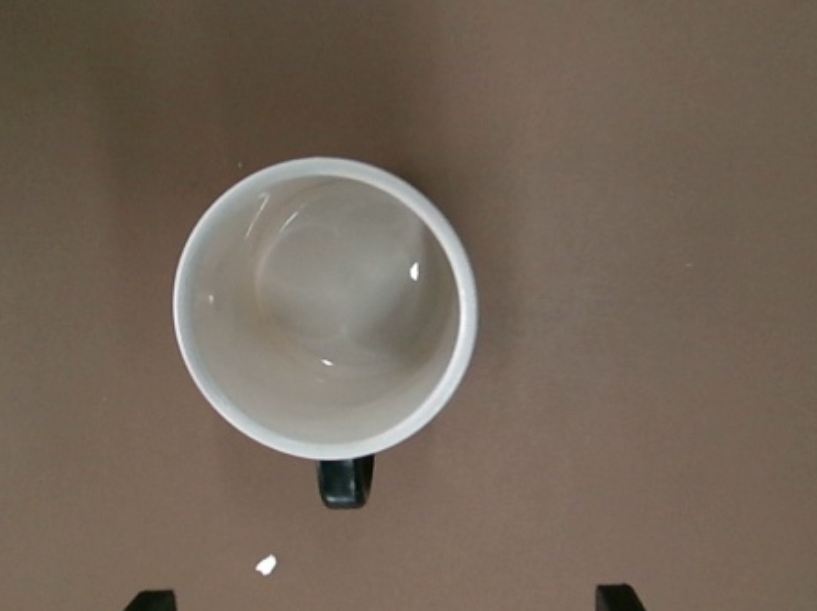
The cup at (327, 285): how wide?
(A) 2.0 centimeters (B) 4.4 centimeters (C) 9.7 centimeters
C
